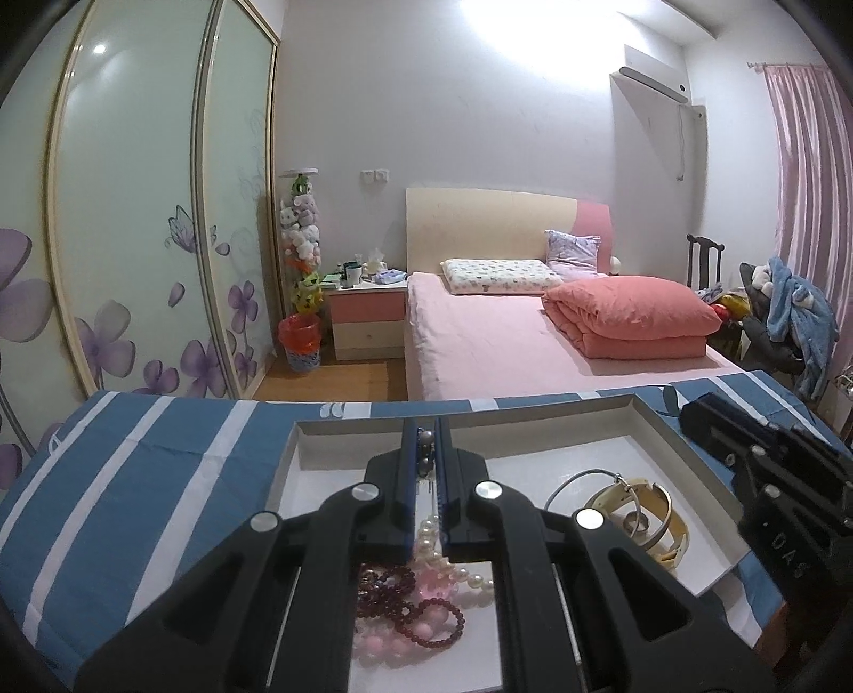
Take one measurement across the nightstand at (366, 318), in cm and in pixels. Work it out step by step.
Physical span ≈ 46.0 cm
Opposite edges: (365, 282), (369, 358)
Span in the image = √((369 - 365)² + (358 - 282)²) = 76 px
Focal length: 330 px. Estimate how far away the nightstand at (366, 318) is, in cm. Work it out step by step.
Depth = focal length × physical span / span in the image = 330 × 46.0 / 76 = 199.7 cm
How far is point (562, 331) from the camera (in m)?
1.310
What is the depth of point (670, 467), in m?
0.219
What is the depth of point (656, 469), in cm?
22.7
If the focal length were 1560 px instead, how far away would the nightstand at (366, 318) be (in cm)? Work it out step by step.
Depth = focal length × physical span / span in the image = 1560 × 46.0 / 76 = 944.2 cm
